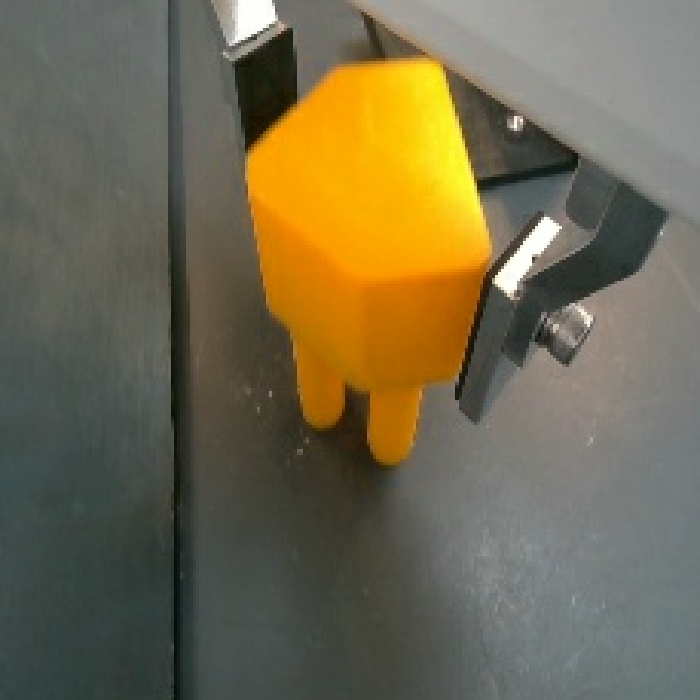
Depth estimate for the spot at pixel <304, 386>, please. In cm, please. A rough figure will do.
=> 19
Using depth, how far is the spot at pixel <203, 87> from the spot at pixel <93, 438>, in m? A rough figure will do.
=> 0.20
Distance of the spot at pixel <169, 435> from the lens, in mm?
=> 191
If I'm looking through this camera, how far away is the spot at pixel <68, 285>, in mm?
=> 185
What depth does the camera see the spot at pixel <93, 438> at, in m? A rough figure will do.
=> 0.17
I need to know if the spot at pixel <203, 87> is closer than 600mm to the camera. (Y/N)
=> Y
